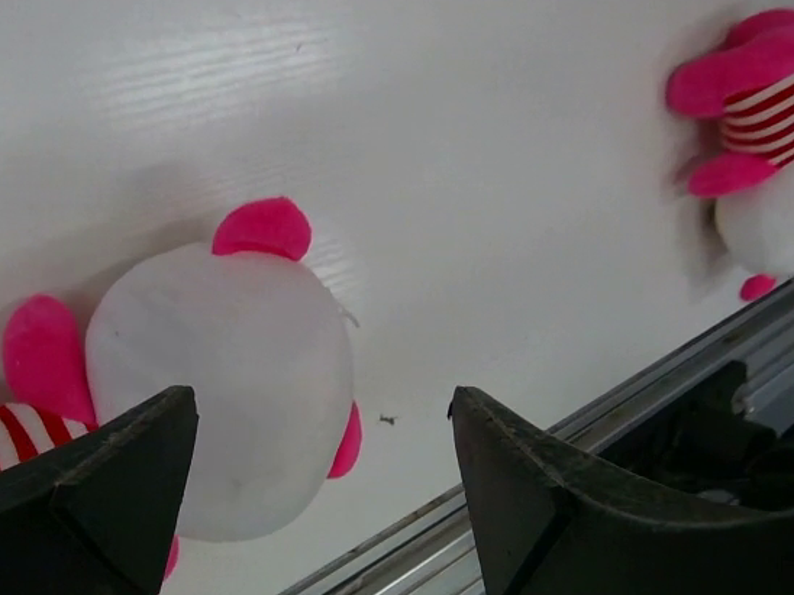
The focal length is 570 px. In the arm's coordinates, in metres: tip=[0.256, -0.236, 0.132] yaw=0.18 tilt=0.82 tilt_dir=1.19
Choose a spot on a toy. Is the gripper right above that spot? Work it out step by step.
Toy: at (745, 86)
Spot straight below the gripper: (253, 353)
Error right in the picture ≈ 0.348 m
Error up in the picture ≈ 0.124 m
Picture right, in the arm's axes = (cos(yaw), sin(yaw)) = (cos(0.18), sin(0.18)) = (0.984, 0.179)
Picture up, in the arm's axes = (-sin(yaw), cos(yaw)) = (-0.179, 0.984)
Move = error right * picture right + error up * picture up = 0.348 * (0.984, 0.179) + 0.124 * (-0.179, 0.984) = (0.320, 0.184) m
Goal = tip + move = (0.256, -0.236) + (0.320, 0.184) = (0.576, -0.052) m
Distance to move = sqrt(0.320^2 + 0.184^2) = 0.369 m
Lined up (within 0.02 m)? 0.369 >= 0.02, so no
